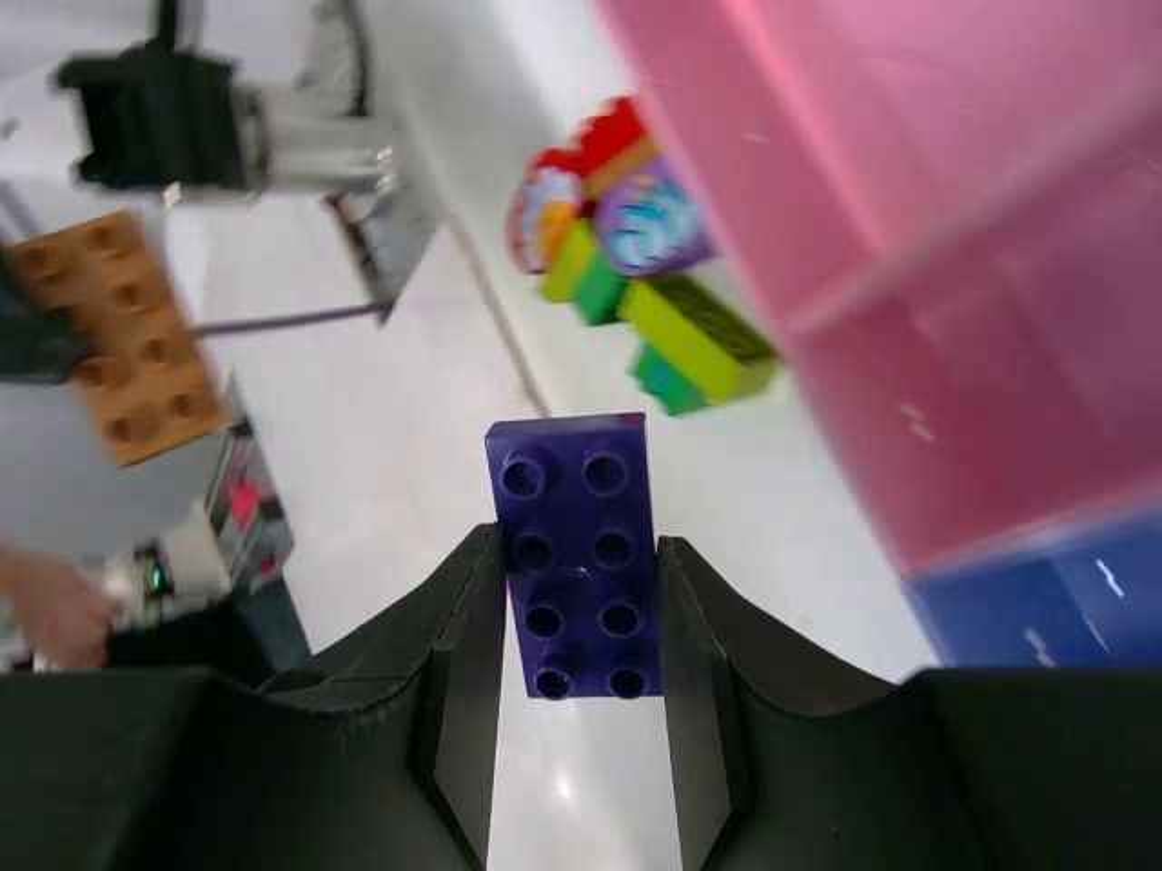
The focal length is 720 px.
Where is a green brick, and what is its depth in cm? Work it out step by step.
Location: (709, 343)
Endpoints: (639, 279), (759, 390)
Apparent size = √((759 - 639)² + (390 - 279)²) = 163 px
True size ≈ 6.7 cm
Distance from the camera = focal length · true size / apparent size = 720 · 6.7 / 163 = 29.6 cm
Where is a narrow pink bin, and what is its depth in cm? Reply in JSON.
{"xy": [926, 180], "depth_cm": 22.7}
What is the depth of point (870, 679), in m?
0.072
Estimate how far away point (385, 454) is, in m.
0.574
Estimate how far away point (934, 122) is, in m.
0.223
